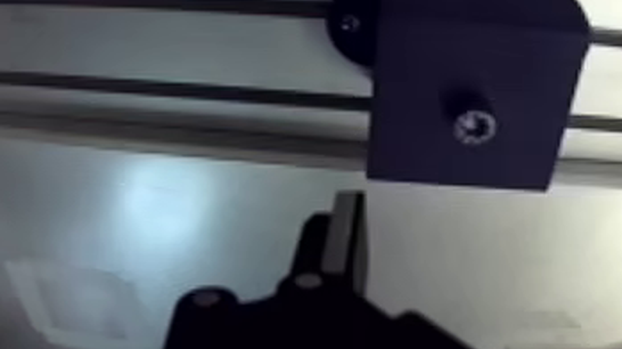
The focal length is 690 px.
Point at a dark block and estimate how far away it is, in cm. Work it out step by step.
Location: (482, 36)
Edges: (376, 60), (577, 73)
Size in the image = sqrt((577 - 376)**2 + (73 - 60)**2) = 201 px
Real size ~ 7.2 cm
Depth = focal length * real size / size in the image = 690 * 7.2 / 201 = 24.7 cm
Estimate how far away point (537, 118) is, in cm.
25.4
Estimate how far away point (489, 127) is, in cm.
24.8
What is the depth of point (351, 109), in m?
0.338
